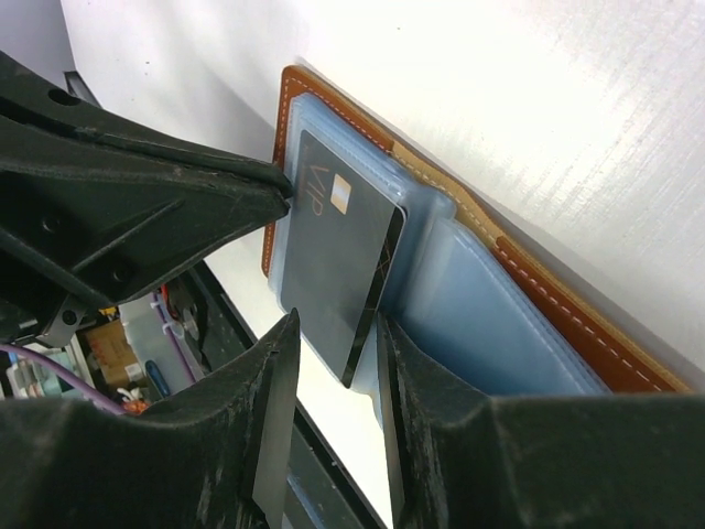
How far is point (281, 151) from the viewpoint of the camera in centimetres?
16.7

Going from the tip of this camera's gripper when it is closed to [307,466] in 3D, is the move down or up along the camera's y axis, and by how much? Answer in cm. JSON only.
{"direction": "down", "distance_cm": 11.3}

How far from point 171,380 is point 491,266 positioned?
61.6 cm

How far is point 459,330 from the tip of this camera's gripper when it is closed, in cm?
4.6

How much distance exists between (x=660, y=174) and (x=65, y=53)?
63.0 cm

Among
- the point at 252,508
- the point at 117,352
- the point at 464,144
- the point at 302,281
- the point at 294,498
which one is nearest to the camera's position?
the point at 252,508

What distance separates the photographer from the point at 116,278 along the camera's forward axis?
0.550ft

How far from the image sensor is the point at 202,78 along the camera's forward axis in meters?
0.222

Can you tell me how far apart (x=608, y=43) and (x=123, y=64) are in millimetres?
351

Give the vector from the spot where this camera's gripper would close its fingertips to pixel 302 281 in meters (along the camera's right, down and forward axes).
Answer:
(-0.016, -0.014, 0.028)

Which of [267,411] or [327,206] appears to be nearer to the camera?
[267,411]

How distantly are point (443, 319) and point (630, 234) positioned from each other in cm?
5.3

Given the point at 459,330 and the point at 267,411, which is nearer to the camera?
the point at 267,411

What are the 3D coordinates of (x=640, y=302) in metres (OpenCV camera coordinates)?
(0.058, 0.007, 0.087)

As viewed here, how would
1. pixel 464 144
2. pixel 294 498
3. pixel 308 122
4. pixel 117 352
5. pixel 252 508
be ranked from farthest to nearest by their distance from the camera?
pixel 117 352 → pixel 294 498 → pixel 308 122 → pixel 464 144 → pixel 252 508

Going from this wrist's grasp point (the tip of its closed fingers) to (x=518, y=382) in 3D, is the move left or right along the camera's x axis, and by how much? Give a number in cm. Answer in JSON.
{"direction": "right", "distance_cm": 4.6}

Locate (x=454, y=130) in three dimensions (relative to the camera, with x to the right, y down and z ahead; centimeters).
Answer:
(2.5, -3.5, 11.0)

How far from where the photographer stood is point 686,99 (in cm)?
7.2

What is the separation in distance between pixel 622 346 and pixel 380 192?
70 mm

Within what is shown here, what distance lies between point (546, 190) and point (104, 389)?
2.408 metres

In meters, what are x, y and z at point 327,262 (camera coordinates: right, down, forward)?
(-0.010, -0.001, 0.156)

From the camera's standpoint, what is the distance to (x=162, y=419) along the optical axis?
0.065 metres

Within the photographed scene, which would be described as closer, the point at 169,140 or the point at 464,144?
the point at 464,144

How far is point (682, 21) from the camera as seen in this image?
69mm

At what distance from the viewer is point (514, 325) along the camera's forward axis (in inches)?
4.07

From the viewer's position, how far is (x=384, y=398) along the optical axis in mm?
119

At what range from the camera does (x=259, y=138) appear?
193mm
